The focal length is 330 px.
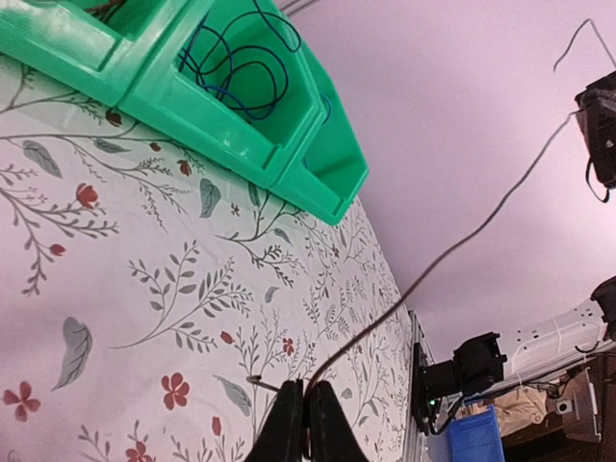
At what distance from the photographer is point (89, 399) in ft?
0.290

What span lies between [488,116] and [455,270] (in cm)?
33.3

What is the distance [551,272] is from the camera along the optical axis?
588 mm

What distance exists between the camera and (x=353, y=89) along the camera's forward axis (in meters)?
0.637

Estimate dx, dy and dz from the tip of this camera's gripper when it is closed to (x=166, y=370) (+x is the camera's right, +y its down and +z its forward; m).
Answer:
(-0.061, 0.011, 0.032)

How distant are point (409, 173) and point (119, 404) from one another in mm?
640

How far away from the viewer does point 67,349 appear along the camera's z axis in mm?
90

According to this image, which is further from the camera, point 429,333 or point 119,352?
point 429,333

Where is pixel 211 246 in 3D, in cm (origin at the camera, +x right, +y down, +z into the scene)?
(-5.6, 1.2, 18.9)

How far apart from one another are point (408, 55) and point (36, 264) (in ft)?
2.258

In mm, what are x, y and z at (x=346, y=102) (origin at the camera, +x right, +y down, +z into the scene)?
(88, -258, 648)

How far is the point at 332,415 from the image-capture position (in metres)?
0.072

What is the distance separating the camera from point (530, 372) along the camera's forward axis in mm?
602

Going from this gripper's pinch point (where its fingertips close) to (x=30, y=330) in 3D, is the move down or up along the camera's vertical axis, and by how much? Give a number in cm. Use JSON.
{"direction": "up", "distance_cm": 1.7}

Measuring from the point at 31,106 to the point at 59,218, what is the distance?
0.181 ft

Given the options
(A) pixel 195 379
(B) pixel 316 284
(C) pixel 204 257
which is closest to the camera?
(A) pixel 195 379

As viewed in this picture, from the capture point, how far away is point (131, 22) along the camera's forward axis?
0.375 feet

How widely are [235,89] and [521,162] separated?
594mm

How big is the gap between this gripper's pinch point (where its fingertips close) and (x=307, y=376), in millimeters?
142

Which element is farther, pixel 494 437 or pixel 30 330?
pixel 494 437

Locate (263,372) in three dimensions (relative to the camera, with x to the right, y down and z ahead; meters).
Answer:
(-0.025, 0.088, 0.182)

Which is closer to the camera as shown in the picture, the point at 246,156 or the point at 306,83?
the point at 246,156

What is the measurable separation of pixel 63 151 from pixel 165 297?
0.272 feet

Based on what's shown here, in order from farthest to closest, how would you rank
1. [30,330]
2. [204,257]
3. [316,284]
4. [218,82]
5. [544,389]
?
[544,389], [316,284], [218,82], [204,257], [30,330]

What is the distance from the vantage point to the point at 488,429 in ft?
1.738

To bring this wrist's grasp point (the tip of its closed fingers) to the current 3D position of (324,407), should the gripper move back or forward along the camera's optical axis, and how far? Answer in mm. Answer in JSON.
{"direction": "back", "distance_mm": 19}

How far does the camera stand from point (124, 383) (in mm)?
105
